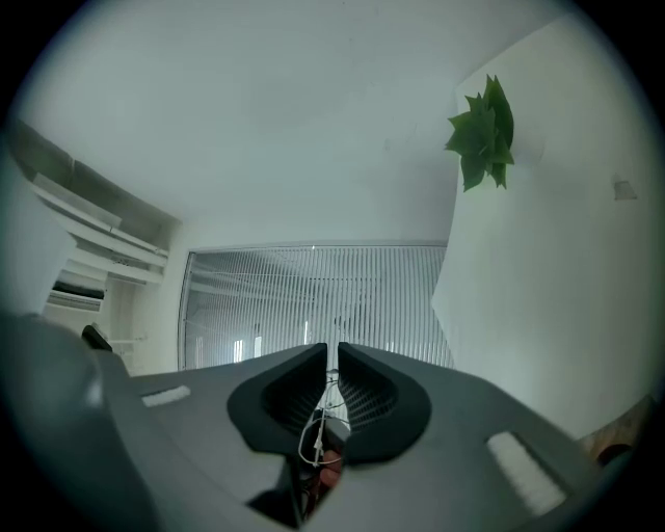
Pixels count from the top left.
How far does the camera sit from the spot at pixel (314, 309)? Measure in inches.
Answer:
Depth: 27.8in.
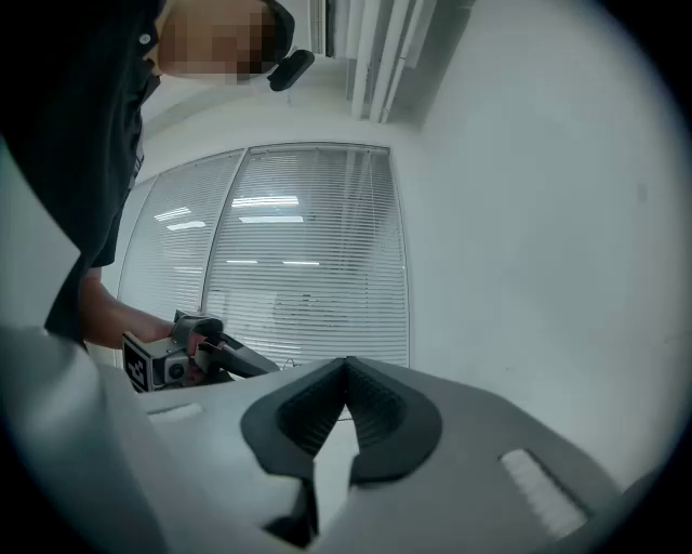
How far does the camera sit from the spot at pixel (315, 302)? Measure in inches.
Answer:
Depth: 28.6in.
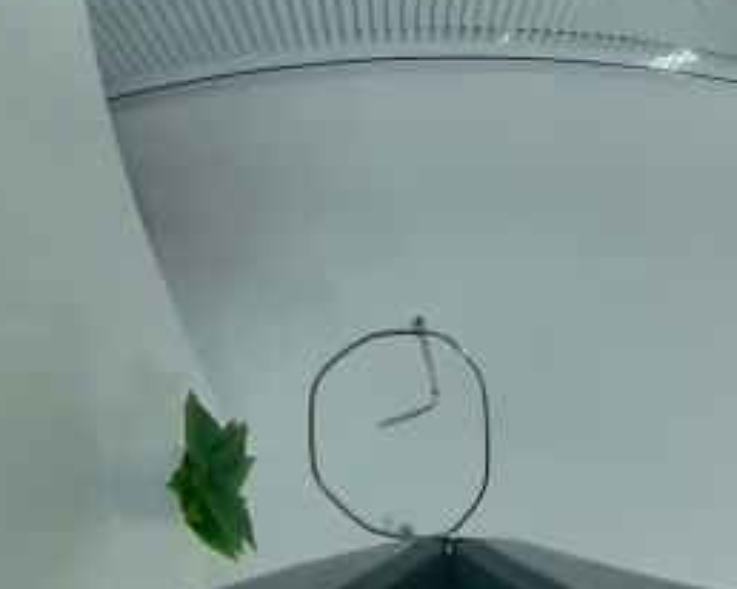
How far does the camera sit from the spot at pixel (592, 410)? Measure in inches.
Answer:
Depth: 27.6in.
